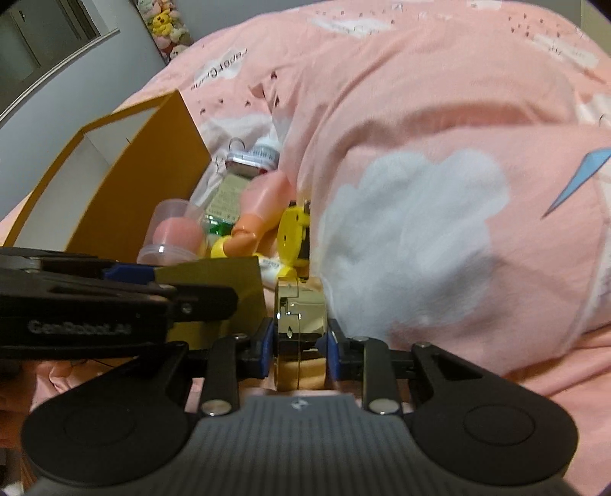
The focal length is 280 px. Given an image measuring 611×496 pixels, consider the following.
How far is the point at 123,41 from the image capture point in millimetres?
1224

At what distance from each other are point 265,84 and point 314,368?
14.79 inches

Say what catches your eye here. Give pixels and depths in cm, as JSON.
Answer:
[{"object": "orange bin", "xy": [126, 183], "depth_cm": 21.9}, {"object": "gold compact", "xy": [300, 317], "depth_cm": 12.7}]

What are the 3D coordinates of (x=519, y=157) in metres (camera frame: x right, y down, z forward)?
(0.093, -0.042, 0.090)

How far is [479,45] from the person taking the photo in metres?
0.168

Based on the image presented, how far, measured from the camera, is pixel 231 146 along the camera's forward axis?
13.43 inches

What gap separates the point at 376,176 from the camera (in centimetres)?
14.7

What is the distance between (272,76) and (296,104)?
94 millimetres

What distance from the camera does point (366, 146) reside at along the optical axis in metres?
0.167

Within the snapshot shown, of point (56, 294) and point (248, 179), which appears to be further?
point (248, 179)

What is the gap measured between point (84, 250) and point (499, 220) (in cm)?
26.2

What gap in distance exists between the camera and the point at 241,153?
292 millimetres

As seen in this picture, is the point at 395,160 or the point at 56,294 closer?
the point at 56,294

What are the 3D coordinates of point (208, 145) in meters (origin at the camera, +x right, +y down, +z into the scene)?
(-0.125, -0.149, 0.351)

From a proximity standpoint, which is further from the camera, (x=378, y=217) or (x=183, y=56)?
(x=183, y=56)

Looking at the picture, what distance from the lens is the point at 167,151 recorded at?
0.268m

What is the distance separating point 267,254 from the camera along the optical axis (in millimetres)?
248

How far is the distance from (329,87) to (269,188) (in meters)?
0.120
